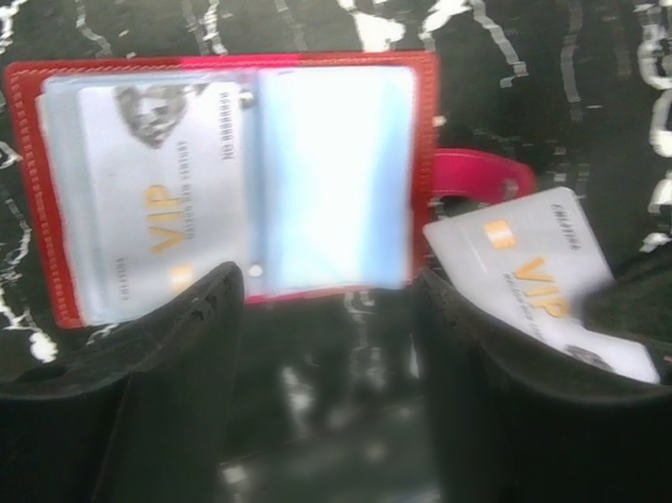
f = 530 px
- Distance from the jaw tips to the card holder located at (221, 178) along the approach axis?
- Approximately 5.6 cm
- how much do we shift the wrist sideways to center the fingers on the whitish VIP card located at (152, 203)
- Left 6.4 cm
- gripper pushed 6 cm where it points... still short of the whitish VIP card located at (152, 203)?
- No
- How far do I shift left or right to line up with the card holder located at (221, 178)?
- Left 3.9 cm
